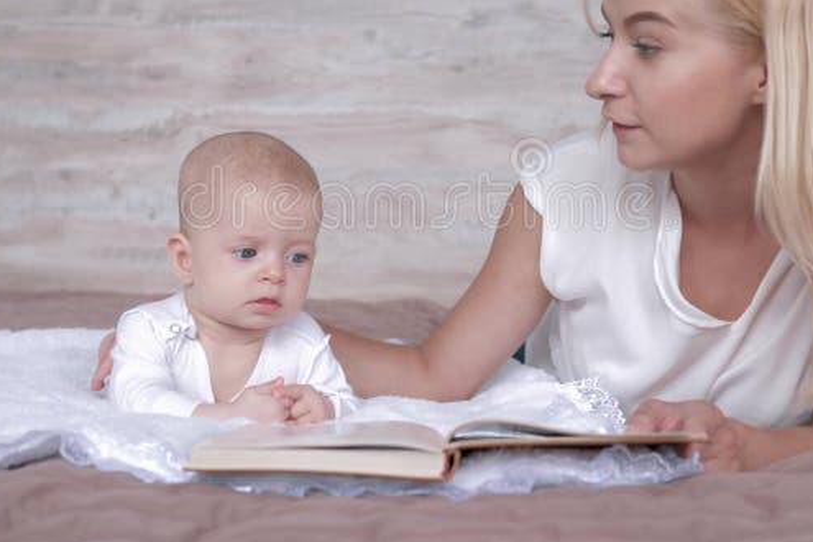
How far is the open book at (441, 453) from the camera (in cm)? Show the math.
Opposite edges: (196, 444), (692, 444)
True span: about 38.0 cm
Span in the image = 692 - 196 = 496 px
Focal length: about 1270 px
Distance from the camera = focal length * true span / span in the image = 1270 * 38.0 / 496 = 97.3 cm
